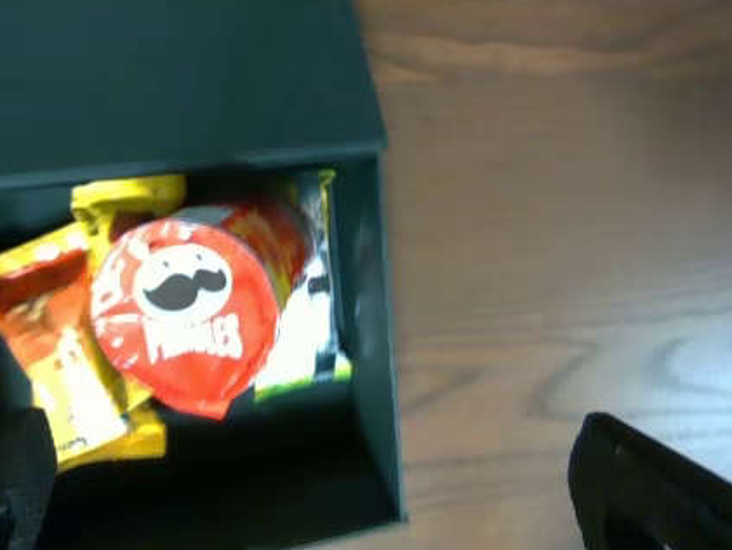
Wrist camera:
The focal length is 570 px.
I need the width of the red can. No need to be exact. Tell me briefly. 66mm wide.
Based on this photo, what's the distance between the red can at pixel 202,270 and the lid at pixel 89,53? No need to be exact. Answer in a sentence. It's about 103mm.
